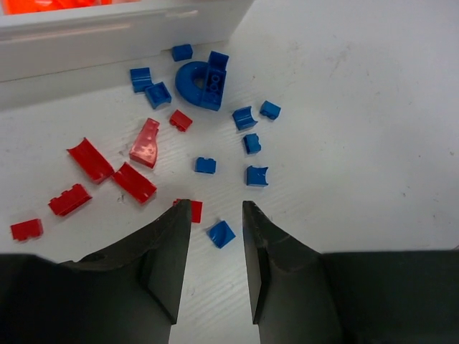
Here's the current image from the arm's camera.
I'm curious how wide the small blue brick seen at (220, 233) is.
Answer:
It measures about 1.7 centimetres.
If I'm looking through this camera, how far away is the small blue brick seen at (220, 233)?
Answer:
22.0 centimetres or so.
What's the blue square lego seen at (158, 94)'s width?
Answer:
I'd put it at 1.7 centimetres.
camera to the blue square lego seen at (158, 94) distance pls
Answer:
Looks like 22.7 centimetres.
